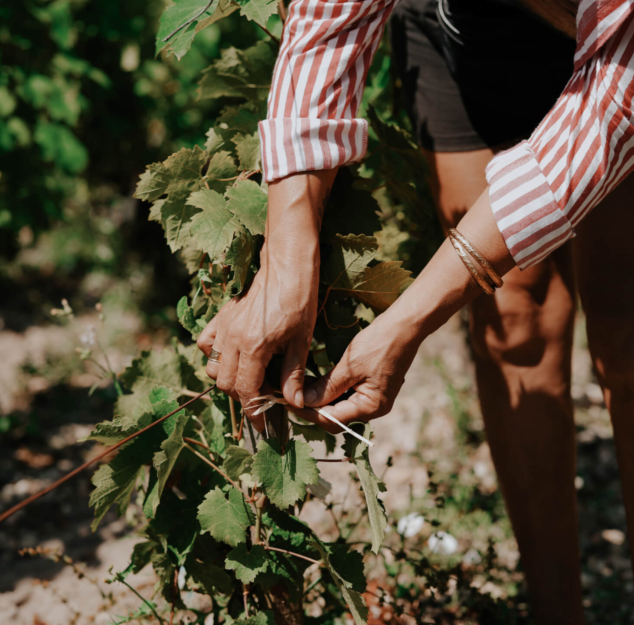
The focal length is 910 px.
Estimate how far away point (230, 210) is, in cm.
91.4
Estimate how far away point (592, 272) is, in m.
1.06
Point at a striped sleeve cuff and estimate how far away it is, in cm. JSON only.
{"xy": [525, 205], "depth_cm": 85.2}
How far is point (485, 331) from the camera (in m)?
1.14
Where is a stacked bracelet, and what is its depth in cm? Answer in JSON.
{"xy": [478, 258], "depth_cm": 86.9}
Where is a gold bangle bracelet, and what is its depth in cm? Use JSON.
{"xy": [471, 267], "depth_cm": 87.1}
